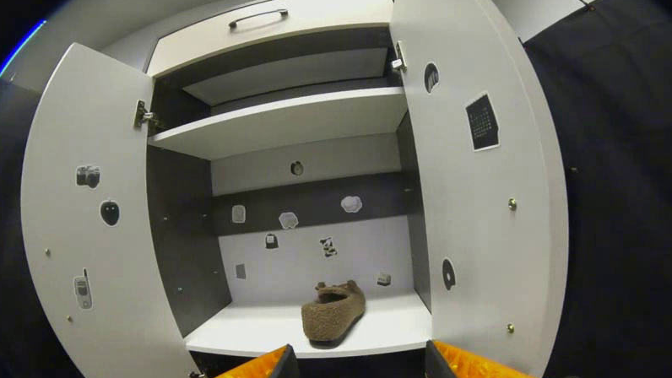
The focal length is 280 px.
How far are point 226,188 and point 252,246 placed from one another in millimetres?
191

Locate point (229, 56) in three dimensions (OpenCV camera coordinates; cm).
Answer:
(-21.8, -31.0, 45.7)

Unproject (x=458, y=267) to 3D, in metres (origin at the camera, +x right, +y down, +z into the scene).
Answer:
(0.126, 0.089, 0.244)

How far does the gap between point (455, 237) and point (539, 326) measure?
0.493 ft

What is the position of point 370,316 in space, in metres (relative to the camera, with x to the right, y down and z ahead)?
(0.069, 0.301, 0.499)

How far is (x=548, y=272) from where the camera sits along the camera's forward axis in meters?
0.106

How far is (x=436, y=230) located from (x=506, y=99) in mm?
221

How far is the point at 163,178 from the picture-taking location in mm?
479

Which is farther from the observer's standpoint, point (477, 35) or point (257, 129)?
point (257, 129)

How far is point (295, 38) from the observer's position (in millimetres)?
436

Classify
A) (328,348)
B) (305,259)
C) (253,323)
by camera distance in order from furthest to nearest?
1. (305,259)
2. (253,323)
3. (328,348)

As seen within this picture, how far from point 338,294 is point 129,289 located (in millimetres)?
389

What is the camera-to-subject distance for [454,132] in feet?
0.750

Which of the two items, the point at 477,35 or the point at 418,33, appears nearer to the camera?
the point at 477,35

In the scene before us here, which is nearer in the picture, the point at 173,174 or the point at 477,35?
the point at 477,35

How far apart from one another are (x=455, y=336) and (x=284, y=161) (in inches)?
23.10

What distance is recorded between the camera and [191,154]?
59.7 cm

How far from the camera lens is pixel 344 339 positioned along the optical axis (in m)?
0.410

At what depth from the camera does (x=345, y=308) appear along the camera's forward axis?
0.437 m

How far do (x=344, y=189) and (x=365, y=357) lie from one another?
51.1 cm

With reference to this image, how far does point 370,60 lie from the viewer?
570 millimetres

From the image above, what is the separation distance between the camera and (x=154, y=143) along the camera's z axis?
44.9 cm

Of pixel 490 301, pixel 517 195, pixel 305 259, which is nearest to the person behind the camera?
pixel 517 195
